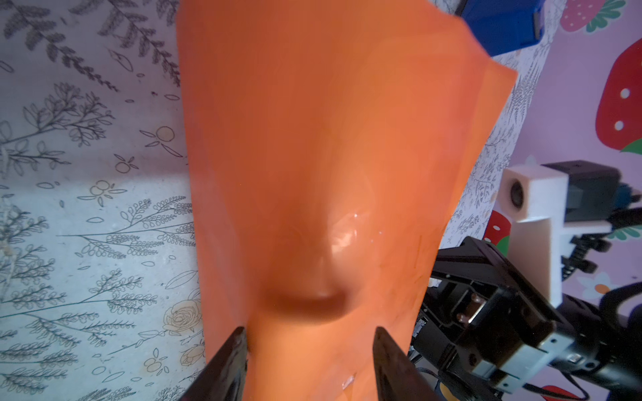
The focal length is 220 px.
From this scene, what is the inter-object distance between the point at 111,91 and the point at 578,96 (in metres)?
0.688

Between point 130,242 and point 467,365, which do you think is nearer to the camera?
point 130,242

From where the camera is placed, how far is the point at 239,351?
0.081 m

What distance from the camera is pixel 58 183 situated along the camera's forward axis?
0.352ft

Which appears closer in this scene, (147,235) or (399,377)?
(399,377)

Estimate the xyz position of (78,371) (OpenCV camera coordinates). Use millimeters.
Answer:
(-145, 94, 138)

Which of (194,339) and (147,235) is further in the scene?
(194,339)

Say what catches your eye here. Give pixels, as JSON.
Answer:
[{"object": "bulge", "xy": [305, 294]}]

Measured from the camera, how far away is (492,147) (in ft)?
1.312

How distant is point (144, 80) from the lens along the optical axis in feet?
0.369

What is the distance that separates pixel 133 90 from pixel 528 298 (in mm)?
256

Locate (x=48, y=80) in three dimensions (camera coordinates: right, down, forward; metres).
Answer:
(-0.113, -0.052, 0.096)

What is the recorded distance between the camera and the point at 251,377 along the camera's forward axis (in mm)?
89

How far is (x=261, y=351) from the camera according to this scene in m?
0.089

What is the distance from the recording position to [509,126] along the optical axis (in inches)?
16.42

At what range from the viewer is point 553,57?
0.436 meters

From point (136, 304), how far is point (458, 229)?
0.487m
